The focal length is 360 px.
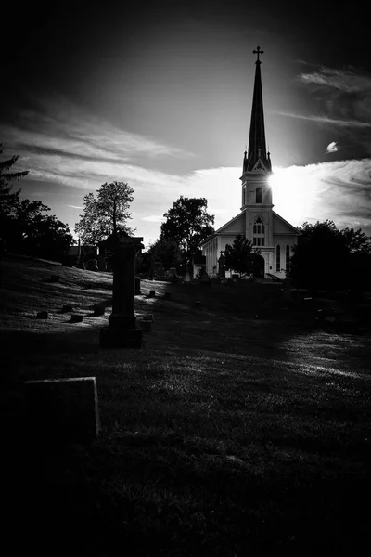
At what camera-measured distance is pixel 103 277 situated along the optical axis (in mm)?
29375

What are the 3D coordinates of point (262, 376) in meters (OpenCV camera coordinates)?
(1.41, 1.78, 6.60)

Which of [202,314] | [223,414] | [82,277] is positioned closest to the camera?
[223,414]

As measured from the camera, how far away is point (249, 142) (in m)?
67.7

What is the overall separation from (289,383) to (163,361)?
2.54 metres

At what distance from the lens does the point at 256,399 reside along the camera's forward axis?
504cm

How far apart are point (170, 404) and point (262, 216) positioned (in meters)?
60.8

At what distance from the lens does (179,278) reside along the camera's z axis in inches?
1507

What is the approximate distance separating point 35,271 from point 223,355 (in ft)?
65.6

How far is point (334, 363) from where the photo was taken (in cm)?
985

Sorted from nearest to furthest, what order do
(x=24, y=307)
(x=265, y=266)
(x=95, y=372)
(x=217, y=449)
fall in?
(x=217, y=449)
(x=95, y=372)
(x=24, y=307)
(x=265, y=266)

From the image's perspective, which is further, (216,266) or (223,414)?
(216,266)

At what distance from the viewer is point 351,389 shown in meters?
6.09

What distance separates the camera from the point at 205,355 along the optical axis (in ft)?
29.1

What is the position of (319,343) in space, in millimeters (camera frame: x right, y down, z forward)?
(5217, 2545, 14156)

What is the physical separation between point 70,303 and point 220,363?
13298mm

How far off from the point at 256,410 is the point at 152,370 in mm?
2353

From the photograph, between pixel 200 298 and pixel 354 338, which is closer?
pixel 354 338

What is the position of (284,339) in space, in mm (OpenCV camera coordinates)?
(4059, 2497, 14945)

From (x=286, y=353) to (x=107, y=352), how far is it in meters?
5.77

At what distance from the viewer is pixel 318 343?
1445 centimetres

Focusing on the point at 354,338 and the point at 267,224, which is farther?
the point at 267,224

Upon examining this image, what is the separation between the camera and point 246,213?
62562 millimetres
